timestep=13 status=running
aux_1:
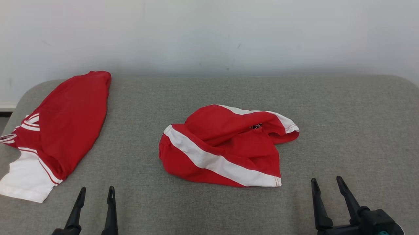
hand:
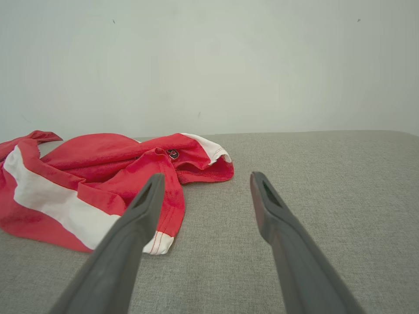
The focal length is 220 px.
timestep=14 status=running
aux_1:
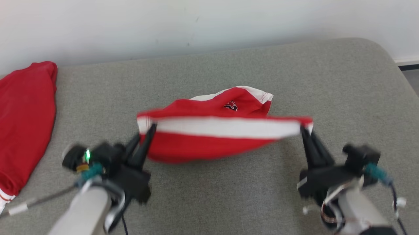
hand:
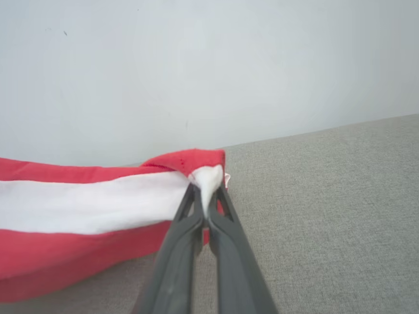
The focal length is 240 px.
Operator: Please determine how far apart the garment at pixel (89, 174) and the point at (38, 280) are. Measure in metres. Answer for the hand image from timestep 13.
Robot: 0.125
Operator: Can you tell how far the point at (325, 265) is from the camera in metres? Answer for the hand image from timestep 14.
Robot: 0.176
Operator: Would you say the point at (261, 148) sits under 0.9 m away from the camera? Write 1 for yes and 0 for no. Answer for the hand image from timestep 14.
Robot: 1
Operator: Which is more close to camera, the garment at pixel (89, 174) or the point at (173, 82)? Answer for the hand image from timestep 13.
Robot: garment at pixel (89, 174)
